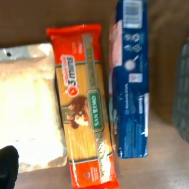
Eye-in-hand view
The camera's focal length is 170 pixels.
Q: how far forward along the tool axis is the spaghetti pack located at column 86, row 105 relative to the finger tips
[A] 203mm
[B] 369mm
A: [A] 203mm
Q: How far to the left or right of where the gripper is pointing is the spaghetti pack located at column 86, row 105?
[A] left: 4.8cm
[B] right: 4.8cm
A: [A] left: 4.8cm
